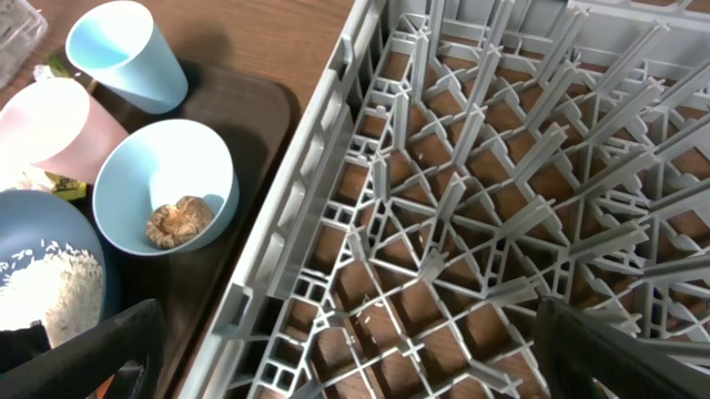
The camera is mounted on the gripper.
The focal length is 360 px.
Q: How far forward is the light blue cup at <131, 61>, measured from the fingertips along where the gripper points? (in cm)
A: 24.4 cm.
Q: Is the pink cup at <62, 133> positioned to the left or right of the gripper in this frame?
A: Left.
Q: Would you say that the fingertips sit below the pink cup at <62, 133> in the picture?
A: Yes.
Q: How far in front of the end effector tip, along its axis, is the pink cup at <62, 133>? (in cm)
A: 20.6 cm.
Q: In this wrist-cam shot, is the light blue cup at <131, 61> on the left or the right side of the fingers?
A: Left.
